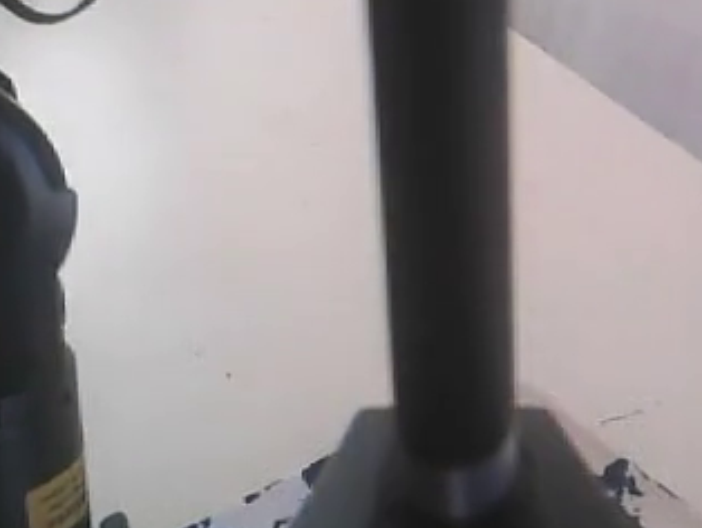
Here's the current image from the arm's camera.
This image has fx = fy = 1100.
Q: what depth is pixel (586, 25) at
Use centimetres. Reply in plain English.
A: The camera is 110.2 cm from pixel (586, 25).
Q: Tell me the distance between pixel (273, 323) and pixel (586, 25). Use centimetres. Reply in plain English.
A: Just about 60.9 cm.
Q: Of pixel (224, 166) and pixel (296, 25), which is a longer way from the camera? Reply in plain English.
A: I think pixel (296, 25).
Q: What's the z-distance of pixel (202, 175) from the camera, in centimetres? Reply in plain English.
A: Pixel (202, 175) sits about 78.5 cm away.
